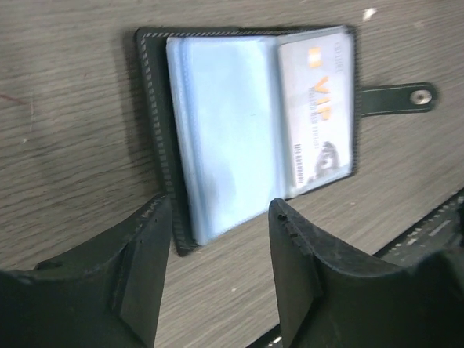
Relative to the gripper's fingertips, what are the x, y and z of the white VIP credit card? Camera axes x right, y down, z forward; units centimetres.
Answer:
5.6, -8.2, 4.7
